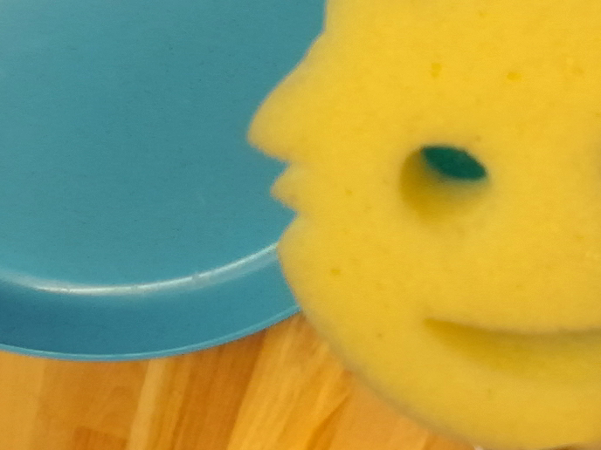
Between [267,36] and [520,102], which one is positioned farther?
[267,36]

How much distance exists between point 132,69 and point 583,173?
0.168 metres

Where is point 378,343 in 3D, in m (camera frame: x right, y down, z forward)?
(0.015, 0.022, 0.169)

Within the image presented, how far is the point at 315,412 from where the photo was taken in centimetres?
33.3

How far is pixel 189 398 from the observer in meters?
0.339

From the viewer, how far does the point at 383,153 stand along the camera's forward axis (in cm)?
15.3

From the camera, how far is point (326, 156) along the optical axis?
156 mm

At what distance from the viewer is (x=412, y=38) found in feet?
0.470

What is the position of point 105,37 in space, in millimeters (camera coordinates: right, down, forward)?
(-56, -55, 277)

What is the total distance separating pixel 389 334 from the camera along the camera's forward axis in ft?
0.552

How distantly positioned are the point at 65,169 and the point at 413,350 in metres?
0.166

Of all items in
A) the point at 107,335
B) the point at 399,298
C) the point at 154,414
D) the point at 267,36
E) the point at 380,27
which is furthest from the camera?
the point at 154,414

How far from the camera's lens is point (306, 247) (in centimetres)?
16.4

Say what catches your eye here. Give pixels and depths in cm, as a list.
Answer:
- round yellow sponge (545, 255): 15.5 cm

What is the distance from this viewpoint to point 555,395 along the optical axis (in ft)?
0.544

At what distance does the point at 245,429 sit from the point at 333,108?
21.4 centimetres

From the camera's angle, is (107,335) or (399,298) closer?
(399,298)
